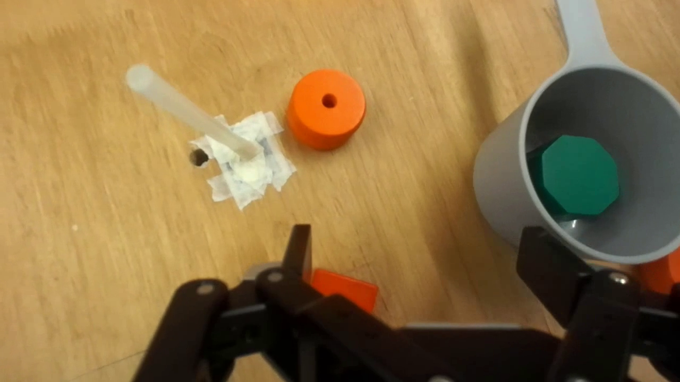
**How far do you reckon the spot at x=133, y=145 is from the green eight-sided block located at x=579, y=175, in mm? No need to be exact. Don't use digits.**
Two hundred ten millimetres.

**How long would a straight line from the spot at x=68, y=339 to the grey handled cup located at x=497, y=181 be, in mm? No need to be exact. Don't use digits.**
Two hundred five millimetres.

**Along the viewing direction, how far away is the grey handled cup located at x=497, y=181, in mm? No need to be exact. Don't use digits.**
One hundred seventy-seven millimetres.

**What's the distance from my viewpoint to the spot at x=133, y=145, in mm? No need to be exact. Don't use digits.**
One hundred ninety-three millimetres.

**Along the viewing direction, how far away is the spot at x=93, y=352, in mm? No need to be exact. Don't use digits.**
One hundred seventy-four millimetres.

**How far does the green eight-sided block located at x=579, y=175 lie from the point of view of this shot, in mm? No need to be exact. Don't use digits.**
One hundred seventy-three millimetres.

